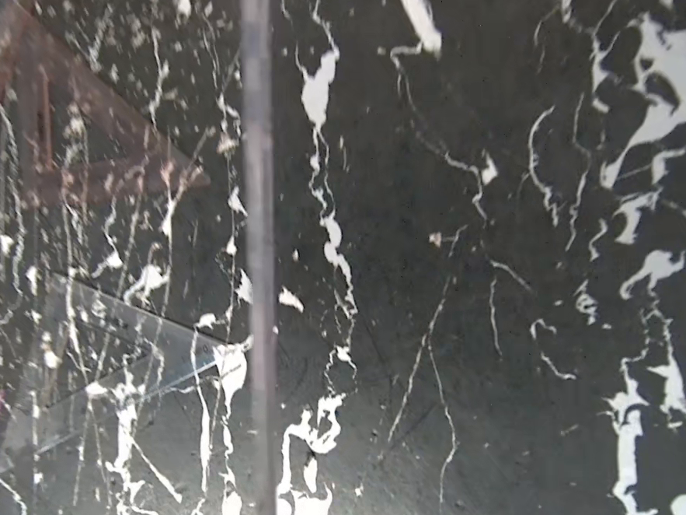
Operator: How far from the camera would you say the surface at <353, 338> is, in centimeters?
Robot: Around 21.0 cm.
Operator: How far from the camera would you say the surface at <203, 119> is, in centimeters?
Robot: Around 22.1 cm.
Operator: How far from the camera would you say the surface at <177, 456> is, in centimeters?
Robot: Around 20.9 cm.
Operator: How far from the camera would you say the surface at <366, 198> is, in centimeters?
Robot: Around 21.4 cm.
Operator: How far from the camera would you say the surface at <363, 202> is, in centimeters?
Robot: Around 21.4 cm.
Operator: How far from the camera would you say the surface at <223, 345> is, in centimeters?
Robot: Around 21.2 cm.
